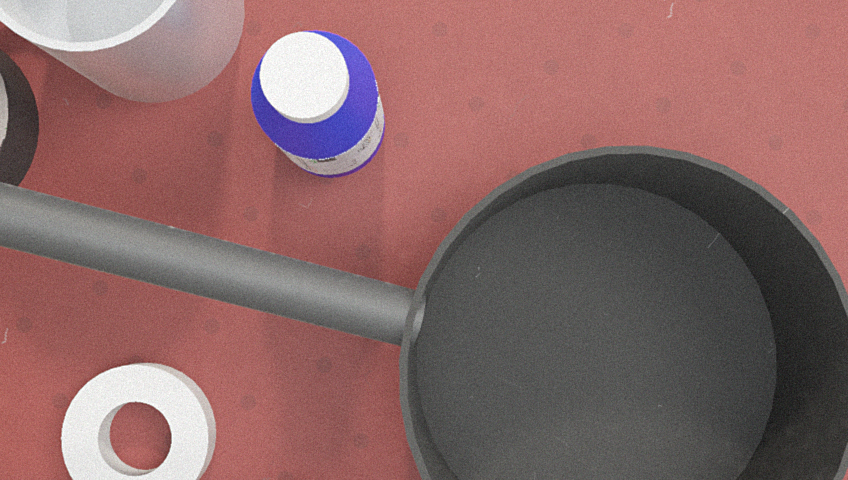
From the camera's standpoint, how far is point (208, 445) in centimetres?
51.2

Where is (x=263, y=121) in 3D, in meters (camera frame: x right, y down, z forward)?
(-0.060, -0.044, 0.446)

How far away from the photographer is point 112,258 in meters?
0.419

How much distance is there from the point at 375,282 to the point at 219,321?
11.8cm

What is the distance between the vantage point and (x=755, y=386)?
52.5 centimetres

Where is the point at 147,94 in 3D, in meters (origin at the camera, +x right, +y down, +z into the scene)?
(-0.120, -0.063, 0.515)

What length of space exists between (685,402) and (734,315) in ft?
0.145

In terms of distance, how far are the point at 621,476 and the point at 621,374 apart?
45 mm

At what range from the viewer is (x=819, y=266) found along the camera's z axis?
0.442m

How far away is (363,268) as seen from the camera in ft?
1.745

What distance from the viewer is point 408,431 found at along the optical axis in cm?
43.4

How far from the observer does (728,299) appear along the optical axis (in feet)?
1.727

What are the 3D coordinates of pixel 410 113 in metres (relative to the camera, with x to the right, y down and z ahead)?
(-0.006, -0.057, 0.535)

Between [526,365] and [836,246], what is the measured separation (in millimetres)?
148

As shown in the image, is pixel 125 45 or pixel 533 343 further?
pixel 533 343

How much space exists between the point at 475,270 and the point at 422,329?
35mm

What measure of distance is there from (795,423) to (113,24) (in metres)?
0.341

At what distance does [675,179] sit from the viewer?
18.91 inches

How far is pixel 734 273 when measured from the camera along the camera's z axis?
20.75 inches
